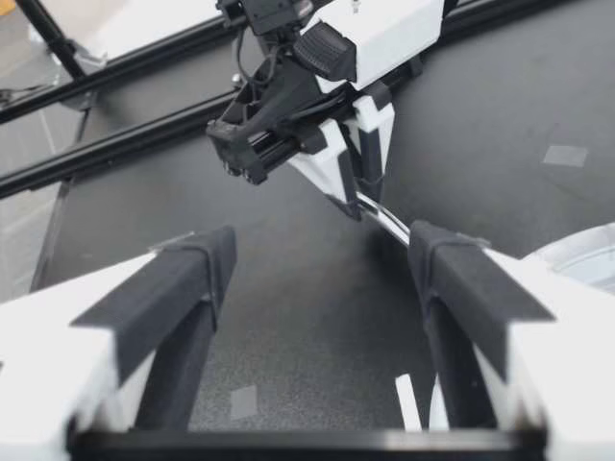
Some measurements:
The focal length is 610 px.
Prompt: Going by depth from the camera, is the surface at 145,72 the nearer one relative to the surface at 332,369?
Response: No

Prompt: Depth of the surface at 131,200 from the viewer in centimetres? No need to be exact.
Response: The surface at 131,200 sits about 60cm away.

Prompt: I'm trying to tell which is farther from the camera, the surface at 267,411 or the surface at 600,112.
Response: The surface at 600,112, it's more distant.

